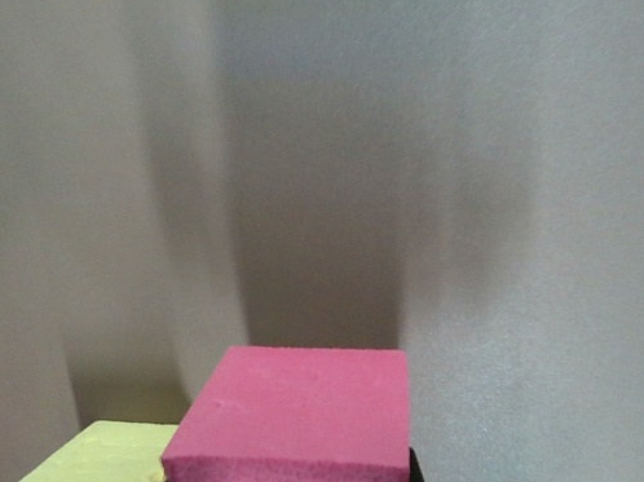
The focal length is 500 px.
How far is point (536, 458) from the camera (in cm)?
20.6
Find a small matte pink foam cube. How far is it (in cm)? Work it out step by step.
Pixel: (285, 460)
Opposite edges: (167, 474), (407, 474)
Size in pixels = 407 - 167 = 240 px
True size: about 6.0 cm
Depth = focal length * true size / size in pixels = 500 * 6.0 / 240 = 12.5 cm
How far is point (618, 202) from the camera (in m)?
0.174
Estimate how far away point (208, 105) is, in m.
0.194
